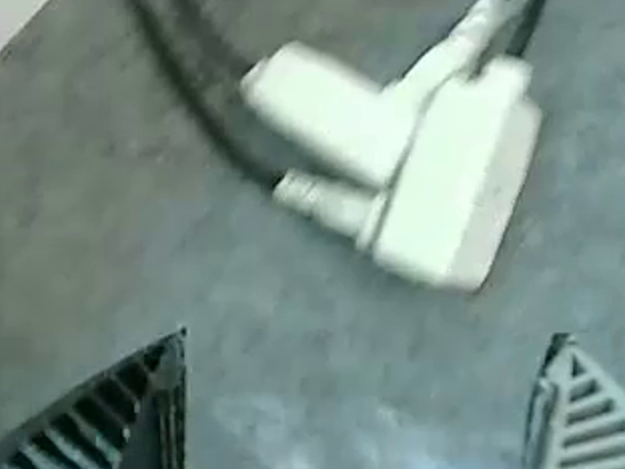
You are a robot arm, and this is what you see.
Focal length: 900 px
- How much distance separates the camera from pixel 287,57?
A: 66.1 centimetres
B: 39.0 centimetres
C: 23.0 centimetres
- C
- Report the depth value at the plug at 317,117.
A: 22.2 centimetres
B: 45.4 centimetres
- A
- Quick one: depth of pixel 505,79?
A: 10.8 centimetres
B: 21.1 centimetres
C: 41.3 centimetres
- B
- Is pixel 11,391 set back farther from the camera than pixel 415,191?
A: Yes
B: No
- A
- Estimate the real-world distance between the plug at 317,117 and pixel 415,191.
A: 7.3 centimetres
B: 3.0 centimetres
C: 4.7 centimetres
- B
